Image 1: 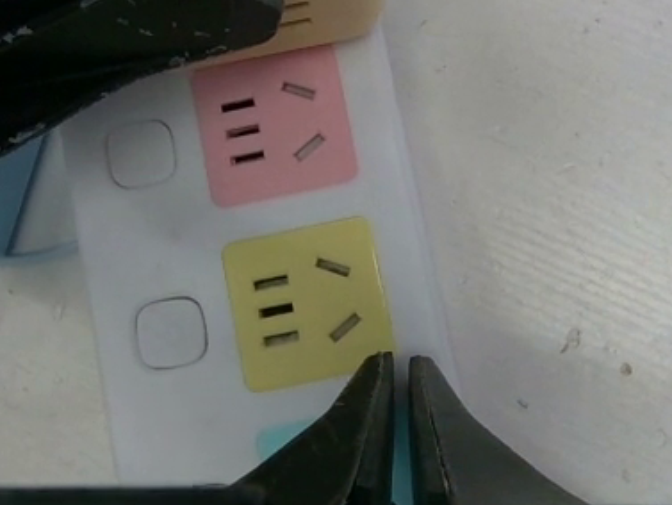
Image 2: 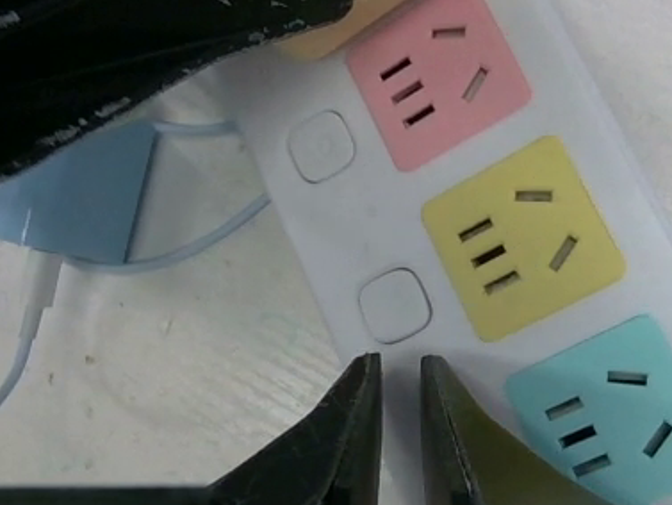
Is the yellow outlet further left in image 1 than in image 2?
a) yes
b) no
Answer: a
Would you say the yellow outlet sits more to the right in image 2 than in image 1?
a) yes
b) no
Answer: a
